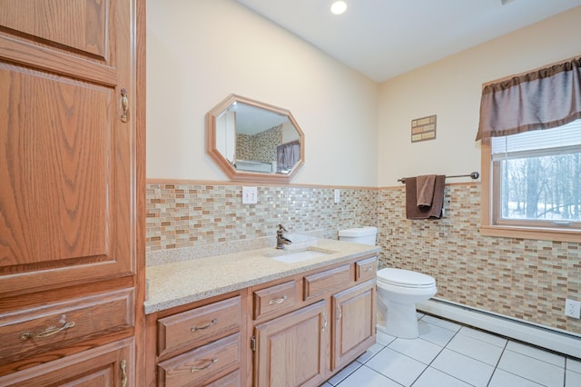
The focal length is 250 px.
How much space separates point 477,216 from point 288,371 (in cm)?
209

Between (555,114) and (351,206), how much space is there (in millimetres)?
1701

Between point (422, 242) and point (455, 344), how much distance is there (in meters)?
0.93

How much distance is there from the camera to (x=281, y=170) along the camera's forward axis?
1956 millimetres

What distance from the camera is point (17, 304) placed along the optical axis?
67cm

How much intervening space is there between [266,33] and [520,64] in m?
2.11

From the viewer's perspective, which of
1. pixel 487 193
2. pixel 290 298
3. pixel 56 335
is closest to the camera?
pixel 56 335

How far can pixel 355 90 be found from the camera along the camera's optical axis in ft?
8.87

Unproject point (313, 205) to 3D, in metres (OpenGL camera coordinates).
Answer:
(0.21, -0.11, -2.20)

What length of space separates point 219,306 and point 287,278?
15.2 inches

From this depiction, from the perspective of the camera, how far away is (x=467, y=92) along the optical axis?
234cm

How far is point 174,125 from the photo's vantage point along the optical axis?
1470 millimetres

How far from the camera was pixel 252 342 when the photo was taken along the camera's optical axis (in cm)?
115

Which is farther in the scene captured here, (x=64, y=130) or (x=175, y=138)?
(x=175, y=138)

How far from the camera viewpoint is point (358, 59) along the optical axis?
2498 millimetres

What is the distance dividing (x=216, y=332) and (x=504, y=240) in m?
2.40

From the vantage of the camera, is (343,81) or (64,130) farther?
(343,81)

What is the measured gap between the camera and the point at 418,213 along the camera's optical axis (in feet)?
8.21

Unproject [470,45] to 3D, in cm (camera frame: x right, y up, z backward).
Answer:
(166, 136, -229)

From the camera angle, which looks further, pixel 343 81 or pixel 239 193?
pixel 343 81

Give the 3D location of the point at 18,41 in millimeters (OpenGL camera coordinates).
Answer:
(-735, 411, -671)

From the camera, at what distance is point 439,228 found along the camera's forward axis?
2500 millimetres

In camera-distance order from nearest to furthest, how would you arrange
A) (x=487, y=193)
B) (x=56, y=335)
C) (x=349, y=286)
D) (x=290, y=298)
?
(x=56, y=335), (x=290, y=298), (x=349, y=286), (x=487, y=193)
